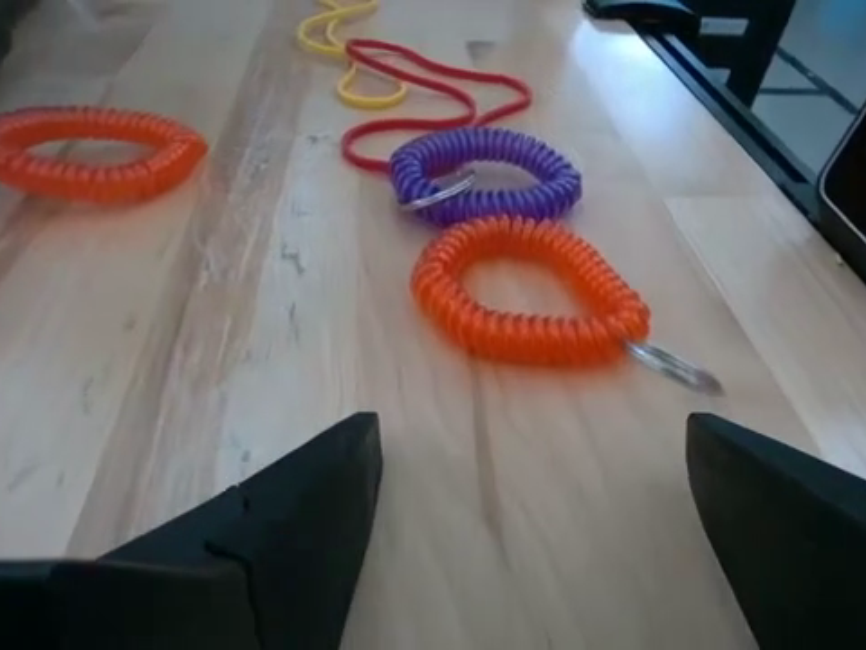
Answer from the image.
Q1. Judging by the photo, is the purple coil at (444, 150) left of the gripper fingertips or right of them?
A1. left

Q2. Picture-wise, does getting the orange coil at (504, 336) to the purple coil at (444, 150) require moving it down or up?
A2. up

